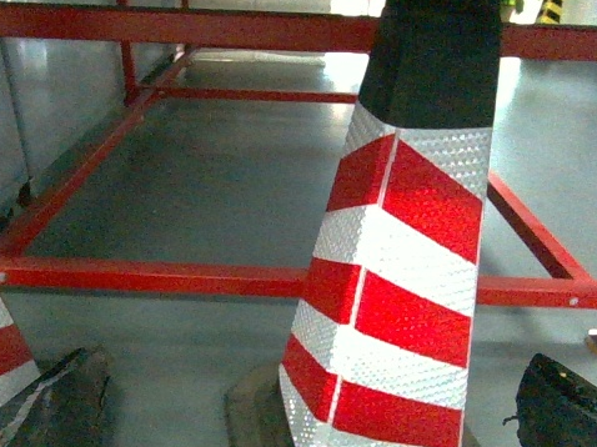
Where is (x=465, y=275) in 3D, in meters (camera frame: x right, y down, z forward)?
(0.169, 0.054, 0.521)

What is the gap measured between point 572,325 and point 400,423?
2.161ft

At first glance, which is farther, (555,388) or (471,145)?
(471,145)

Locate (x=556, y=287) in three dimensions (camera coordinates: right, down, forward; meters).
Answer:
(0.454, 0.115, 0.907)

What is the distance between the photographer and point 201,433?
73.4 cm

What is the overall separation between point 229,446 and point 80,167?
2.804 ft

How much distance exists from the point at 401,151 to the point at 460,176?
65mm

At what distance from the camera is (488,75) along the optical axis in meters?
0.45

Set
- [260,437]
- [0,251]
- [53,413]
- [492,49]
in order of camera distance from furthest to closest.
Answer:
[0,251] → [260,437] → [492,49] → [53,413]

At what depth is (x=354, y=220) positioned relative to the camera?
50.6 cm

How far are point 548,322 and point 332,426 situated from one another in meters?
0.69

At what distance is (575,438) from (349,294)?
1.411 feet

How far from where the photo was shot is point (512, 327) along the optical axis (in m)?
1.04

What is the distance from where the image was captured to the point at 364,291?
1.649 feet

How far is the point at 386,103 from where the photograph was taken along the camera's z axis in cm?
45.6

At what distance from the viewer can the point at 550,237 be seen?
109.5cm

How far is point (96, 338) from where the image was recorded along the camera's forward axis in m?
0.88

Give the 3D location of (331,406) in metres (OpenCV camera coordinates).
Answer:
(0.037, 0.205, 0.552)

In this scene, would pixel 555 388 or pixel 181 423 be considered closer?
pixel 555 388

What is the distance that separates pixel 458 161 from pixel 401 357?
0.21m

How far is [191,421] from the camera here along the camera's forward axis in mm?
755

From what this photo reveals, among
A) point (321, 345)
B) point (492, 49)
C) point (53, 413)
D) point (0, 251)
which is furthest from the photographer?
point (0, 251)

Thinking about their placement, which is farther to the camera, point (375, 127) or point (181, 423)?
point (181, 423)
